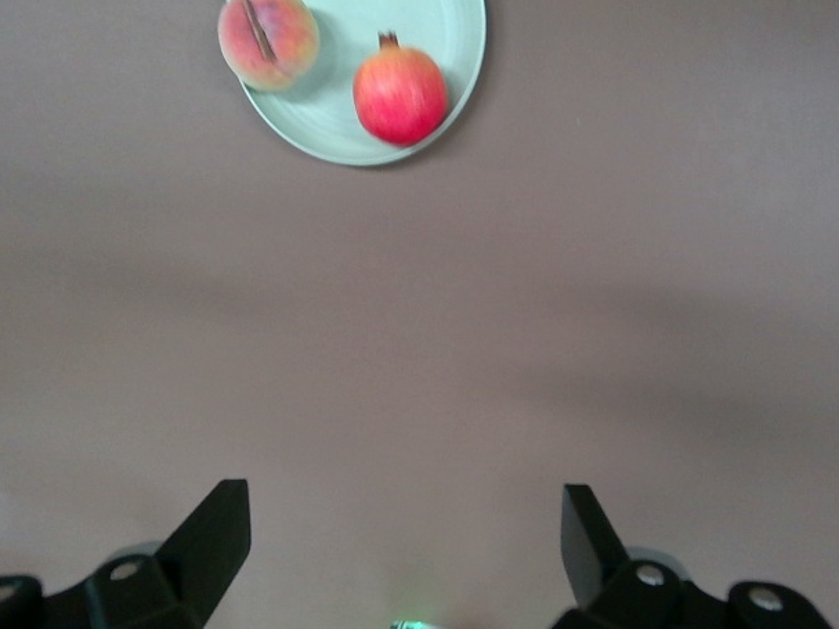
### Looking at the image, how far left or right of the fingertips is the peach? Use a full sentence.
With respect to the gripper tips, the lateral displacement of the peach is 0.127 meters left.

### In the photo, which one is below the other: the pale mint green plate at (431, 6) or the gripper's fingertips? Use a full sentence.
The gripper's fingertips appear below the pale mint green plate at (431, 6) in the photo.

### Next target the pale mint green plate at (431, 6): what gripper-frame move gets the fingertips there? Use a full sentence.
Seen from the gripper's frame, the fingertips reach the pale mint green plate by moving 0.002 meters right, 0.281 meters up and 0.339 meters forward.

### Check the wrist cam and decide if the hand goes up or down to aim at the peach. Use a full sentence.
To be aimed dead at the peach, I should move in my camera view up.

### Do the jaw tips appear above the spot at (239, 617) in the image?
Yes.

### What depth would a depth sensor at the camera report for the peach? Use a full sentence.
The distance between the lens and the peach is 0.422 meters.

